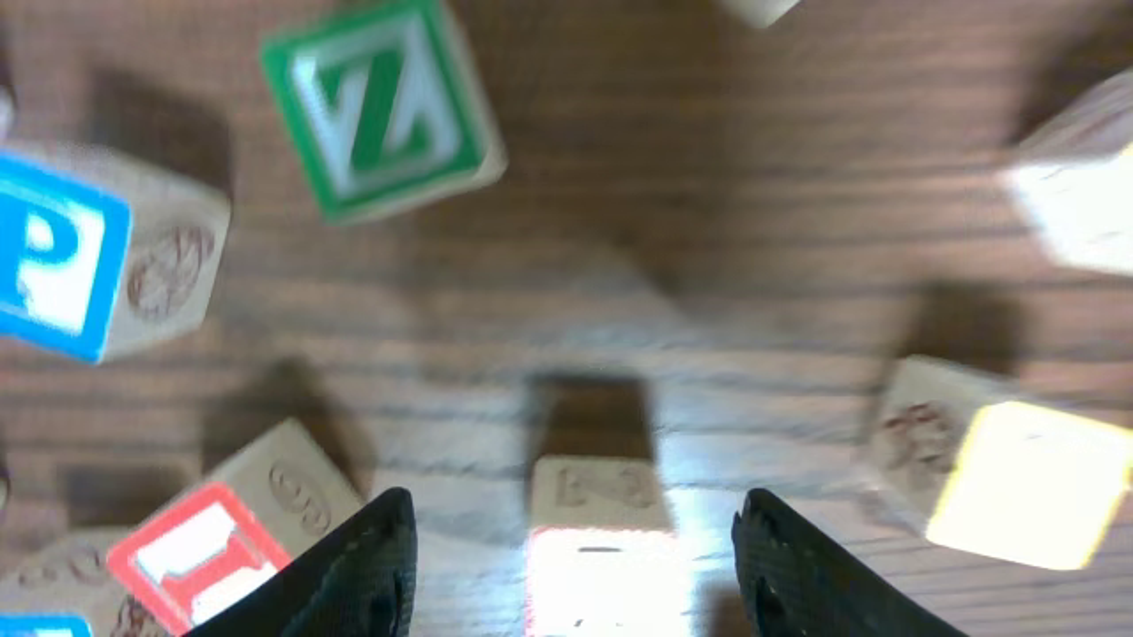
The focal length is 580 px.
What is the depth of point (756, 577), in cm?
8.5
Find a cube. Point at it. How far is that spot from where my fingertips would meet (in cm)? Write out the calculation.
Where the fingertips would meet: at (564, 522), depth ≈ 9.5 cm
Cube: at (1001, 469), depth ≈ 10.8 cm
Ahead = object depth − fingertip depth = 10.8 − 9.5 = 1.3 cm
Right of the fingertips ≈ 8.2 cm
Down from the fingertips ≈ -0.5 cm
Distance = √(ahead² + right² + down²) = √(1.3² + 8.2² + (-0.5)²) = 8.3 cm
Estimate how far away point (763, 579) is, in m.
0.08
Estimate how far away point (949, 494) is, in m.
0.11
